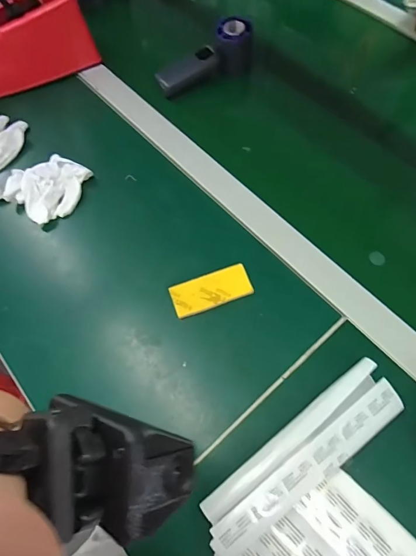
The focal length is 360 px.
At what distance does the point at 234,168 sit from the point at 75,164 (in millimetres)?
251

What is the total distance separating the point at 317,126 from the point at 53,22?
0.40 metres

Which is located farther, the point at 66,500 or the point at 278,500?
the point at 278,500

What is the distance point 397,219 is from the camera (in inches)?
22.29

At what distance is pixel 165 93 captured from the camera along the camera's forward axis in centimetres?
52.1

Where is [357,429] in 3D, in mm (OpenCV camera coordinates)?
(132, 134, 320)

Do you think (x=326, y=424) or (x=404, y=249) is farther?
(x=404, y=249)

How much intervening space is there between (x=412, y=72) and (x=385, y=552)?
2.201ft

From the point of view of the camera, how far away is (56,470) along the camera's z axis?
109 mm

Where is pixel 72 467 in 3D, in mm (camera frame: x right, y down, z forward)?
(-42, 58, 112)

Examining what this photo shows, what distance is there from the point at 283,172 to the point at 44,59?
39.3cm

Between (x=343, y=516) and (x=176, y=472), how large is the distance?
264 millimetres

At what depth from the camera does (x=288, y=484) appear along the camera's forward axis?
0.30 metres

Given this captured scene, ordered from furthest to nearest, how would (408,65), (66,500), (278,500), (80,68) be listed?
(408,65)
(80,68)
(278,500)
(66,500)

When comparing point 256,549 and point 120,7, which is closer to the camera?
point 256,549

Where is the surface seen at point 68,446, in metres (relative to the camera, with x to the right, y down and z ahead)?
(-0.044, 0.052, 0.112)

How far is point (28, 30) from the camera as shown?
0.49 metres

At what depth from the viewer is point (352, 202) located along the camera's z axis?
587 millimetres

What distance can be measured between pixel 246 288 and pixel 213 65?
34.3cm

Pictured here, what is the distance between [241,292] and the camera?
1.297 ft

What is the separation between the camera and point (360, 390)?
0.33m

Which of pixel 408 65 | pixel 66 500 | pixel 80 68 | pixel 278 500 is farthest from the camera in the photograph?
pixel 408 65

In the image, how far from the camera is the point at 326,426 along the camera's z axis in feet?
1.04
